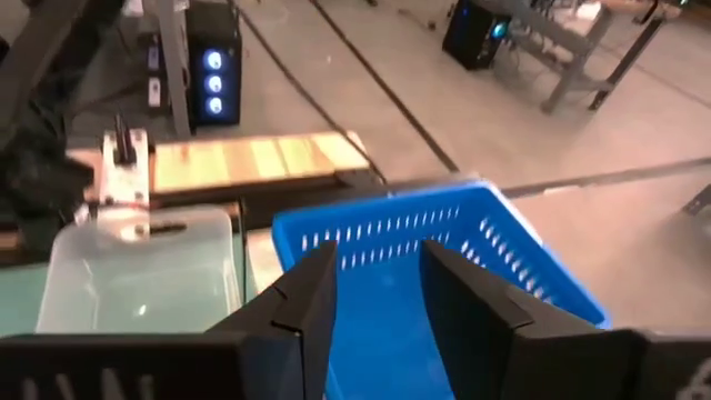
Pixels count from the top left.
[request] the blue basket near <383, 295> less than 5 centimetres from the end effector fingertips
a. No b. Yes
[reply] a.
